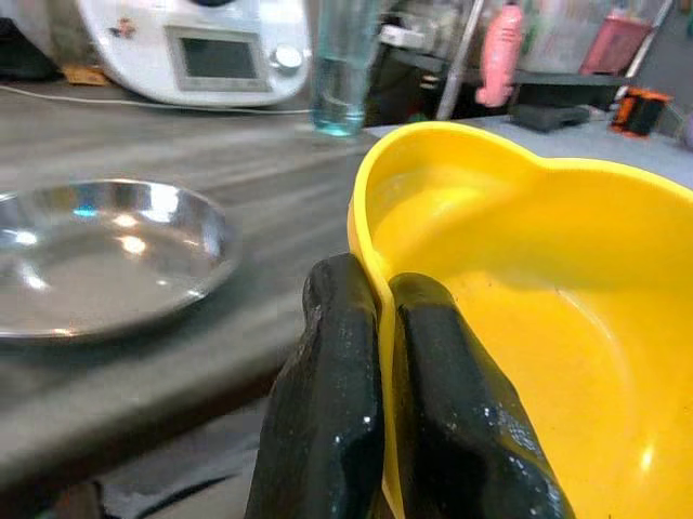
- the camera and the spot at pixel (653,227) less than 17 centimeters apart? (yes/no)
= Yes.
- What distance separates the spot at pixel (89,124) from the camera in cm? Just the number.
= 47.6
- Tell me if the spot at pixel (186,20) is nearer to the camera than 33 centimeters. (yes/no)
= No.
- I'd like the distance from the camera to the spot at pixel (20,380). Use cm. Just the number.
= 20.1
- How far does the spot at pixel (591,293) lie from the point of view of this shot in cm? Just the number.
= 14.3
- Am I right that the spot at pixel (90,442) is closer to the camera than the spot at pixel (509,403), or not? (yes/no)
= No.
